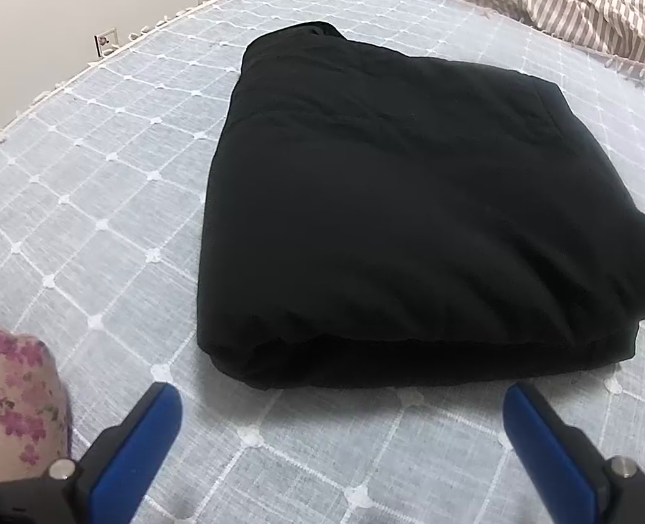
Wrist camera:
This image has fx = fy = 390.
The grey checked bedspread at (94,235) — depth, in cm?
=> about 24.2 centimeters
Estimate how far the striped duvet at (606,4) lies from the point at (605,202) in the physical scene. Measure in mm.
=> about 816 millimeters
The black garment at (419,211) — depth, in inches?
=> about 5.9 inches
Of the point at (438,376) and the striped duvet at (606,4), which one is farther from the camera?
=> the striped duvet at (606,4)
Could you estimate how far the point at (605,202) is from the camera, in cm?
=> about 15.1 centimeters
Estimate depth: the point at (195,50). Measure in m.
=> about 0.447 meters
